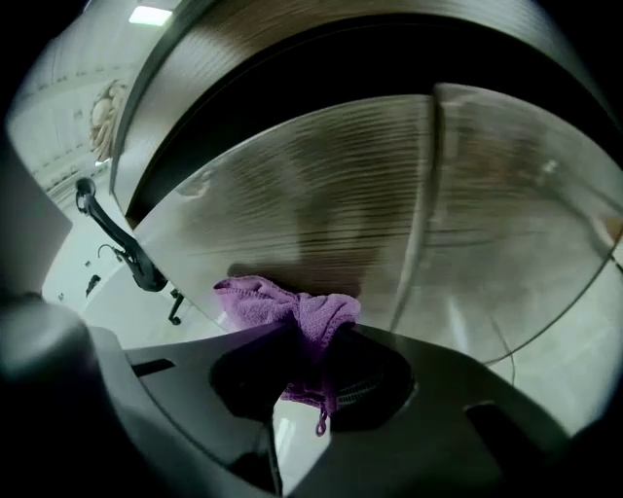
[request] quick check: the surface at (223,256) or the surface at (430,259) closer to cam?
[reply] surface at (430,259)
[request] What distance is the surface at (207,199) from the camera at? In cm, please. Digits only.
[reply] 8.0
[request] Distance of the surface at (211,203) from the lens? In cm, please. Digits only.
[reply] 8.1
